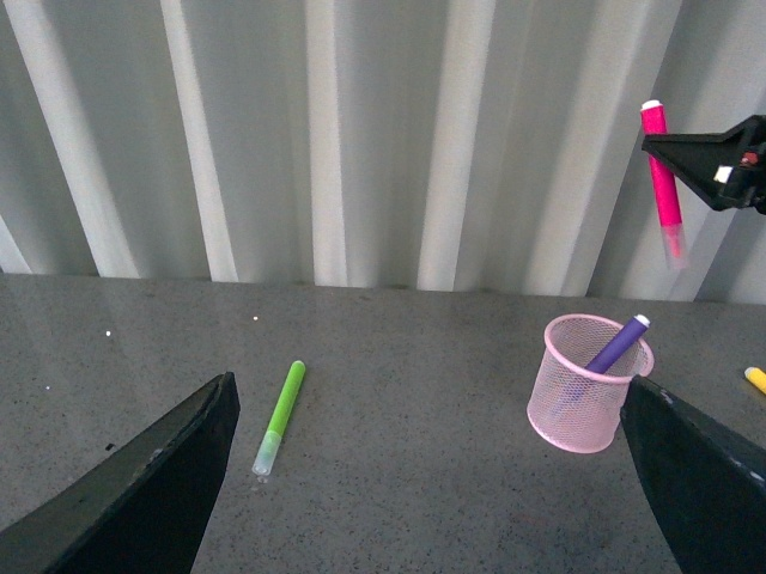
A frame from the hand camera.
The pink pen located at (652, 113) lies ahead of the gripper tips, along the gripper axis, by 11.1 inches.
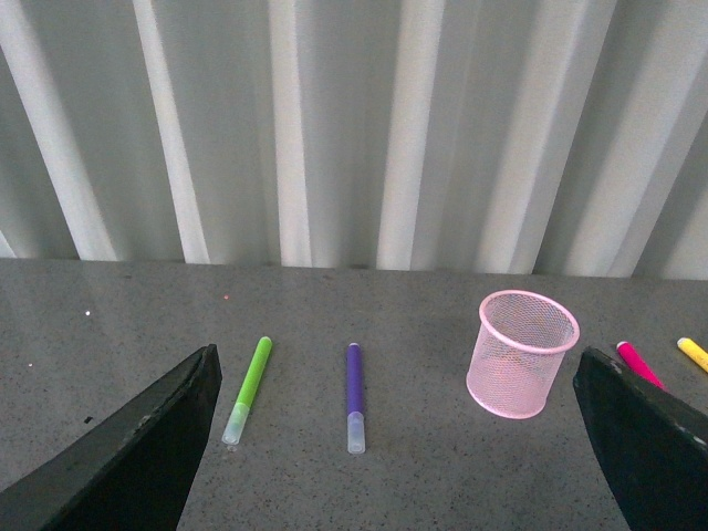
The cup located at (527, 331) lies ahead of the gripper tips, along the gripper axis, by 11.5 inches.
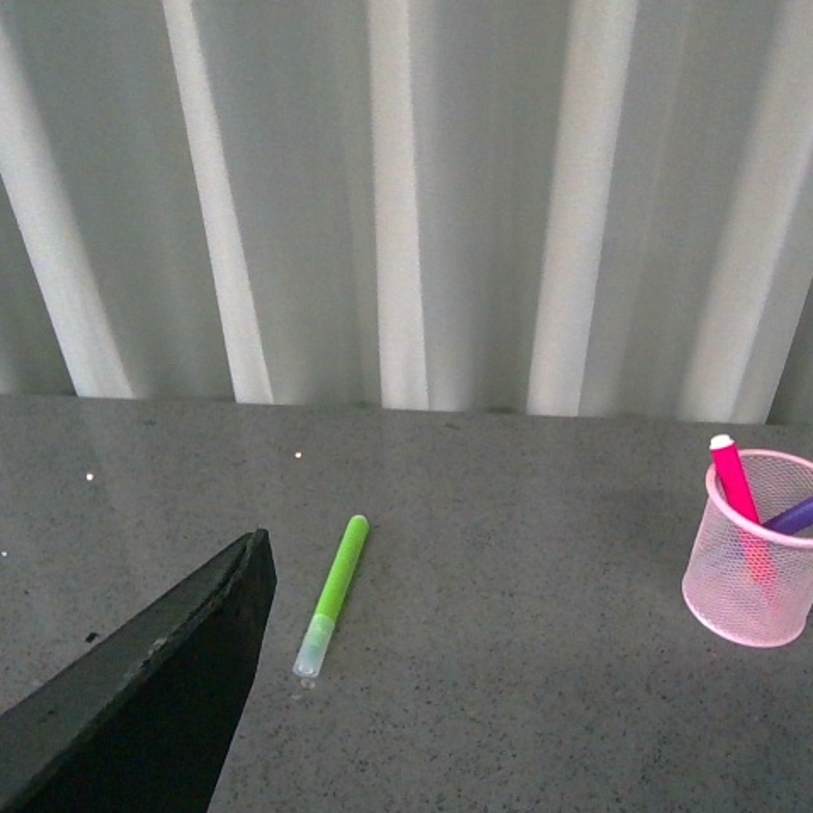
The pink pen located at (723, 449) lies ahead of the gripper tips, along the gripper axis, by 10.0 inches.
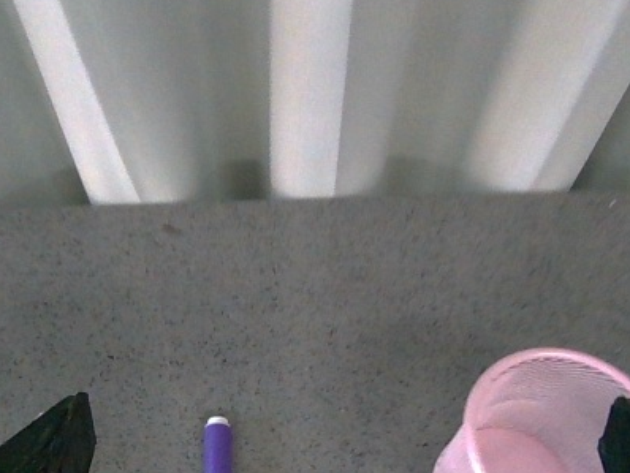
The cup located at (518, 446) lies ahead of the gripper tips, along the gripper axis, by 7.0 inches.
